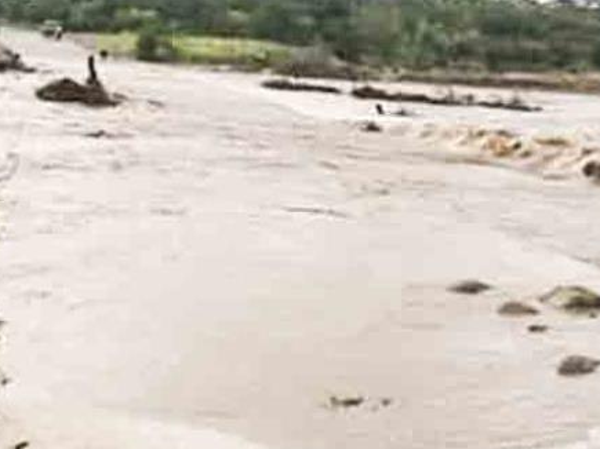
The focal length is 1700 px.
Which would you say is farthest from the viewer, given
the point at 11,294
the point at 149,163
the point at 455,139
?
the point at 455,139

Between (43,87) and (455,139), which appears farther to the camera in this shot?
(43,87)

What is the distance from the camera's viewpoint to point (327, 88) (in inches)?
2514

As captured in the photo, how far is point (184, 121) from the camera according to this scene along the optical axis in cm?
4264

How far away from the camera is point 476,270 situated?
19.0 metres

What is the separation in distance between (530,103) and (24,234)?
3966cm

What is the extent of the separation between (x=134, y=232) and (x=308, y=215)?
3.40m

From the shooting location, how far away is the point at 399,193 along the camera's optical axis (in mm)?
27722

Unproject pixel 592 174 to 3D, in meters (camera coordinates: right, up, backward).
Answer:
(5.47, 0.94, -31.87)

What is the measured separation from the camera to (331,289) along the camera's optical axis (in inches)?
686

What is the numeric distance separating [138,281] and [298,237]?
4.32m

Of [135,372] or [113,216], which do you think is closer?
[135,372]

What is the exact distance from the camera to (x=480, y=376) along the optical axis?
43.4 ft

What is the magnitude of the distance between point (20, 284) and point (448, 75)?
62.2 metres

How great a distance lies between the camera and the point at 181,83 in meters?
60.7

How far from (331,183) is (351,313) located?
42.9ft

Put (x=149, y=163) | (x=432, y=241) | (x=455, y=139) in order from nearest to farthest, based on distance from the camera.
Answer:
1. (x=432, y=241)
2. (x=149, y=163)
3. (x=455, y=139)

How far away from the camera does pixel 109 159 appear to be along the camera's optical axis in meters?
32.2

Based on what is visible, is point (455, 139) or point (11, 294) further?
point (455, 139)

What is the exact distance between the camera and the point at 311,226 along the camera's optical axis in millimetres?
22931

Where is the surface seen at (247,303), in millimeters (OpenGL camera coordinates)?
(-508, -770, -16482)

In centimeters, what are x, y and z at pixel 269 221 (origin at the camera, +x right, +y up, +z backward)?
(-42, 5, -2357)

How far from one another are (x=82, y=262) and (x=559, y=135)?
23.5 metres
